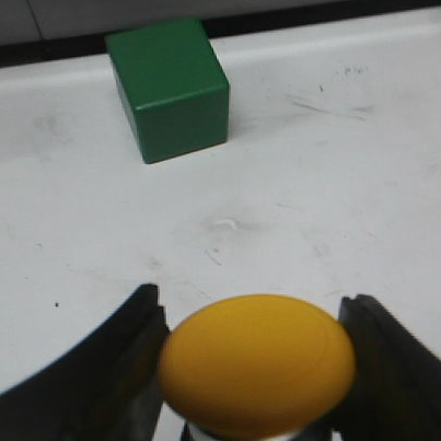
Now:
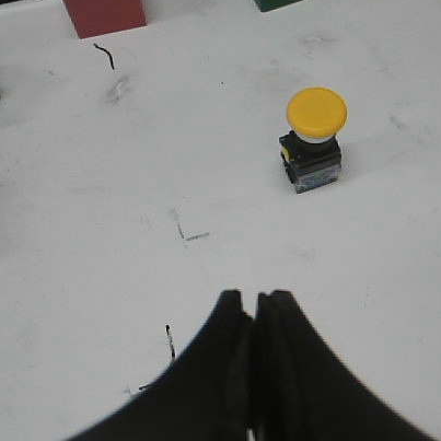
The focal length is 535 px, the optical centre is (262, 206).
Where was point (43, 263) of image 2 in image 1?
out of view
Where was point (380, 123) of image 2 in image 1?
hidden
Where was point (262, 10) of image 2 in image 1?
[146, 161]
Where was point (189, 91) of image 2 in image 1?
out of view
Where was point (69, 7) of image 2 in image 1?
out of view
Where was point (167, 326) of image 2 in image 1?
out of view
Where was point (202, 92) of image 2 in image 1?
[17, 323]
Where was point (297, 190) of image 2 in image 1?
out of view
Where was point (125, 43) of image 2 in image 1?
out of view
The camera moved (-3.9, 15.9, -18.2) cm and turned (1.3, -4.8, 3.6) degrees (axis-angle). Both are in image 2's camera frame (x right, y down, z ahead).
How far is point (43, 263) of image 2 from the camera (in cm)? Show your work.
In image 1: out of view, so can't triangulate
Depth by eye: about 37.1 cm
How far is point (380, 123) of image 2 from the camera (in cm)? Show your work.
In image 1: hidden, so can't triangulate
Depth by eye: about 42.2 cm
